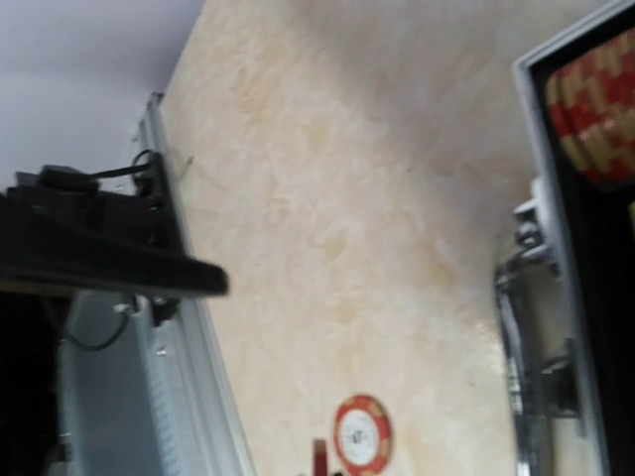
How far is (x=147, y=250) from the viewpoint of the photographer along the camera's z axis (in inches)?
3.95

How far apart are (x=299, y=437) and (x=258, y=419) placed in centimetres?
4.5

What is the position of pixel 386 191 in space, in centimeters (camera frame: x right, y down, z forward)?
(3.6, -2.3, 24.5)

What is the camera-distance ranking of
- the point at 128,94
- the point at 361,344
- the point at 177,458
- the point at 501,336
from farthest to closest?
the point at 128,94
the point at 177,458
the point at 361,344
the point at 501,336

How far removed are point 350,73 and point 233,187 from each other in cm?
14.3

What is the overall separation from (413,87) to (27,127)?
56.5 centimetres

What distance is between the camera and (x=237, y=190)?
14.93 inches

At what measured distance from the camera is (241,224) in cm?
36.4

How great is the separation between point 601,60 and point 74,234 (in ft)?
0.43

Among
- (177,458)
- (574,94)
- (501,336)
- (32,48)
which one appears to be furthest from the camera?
(32,48)

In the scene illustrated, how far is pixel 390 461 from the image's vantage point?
0.22 metres

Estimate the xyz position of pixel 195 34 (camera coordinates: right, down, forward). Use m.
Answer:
(-0.129, -0.225, 0.529)

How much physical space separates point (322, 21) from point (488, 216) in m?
0.19

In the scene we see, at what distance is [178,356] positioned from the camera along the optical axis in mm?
419

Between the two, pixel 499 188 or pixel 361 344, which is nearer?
pixel 499 188

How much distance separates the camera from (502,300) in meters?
0.17

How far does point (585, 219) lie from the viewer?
129 millimetres

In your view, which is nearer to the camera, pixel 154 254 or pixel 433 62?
pixel 154 254

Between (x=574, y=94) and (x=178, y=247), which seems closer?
(x=574, y=94)

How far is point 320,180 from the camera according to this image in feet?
0.96

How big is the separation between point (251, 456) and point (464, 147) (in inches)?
9.06

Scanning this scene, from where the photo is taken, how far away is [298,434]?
273 millimetres

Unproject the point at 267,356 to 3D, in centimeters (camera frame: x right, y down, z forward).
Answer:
(-2.8, 7.3, 31.0)
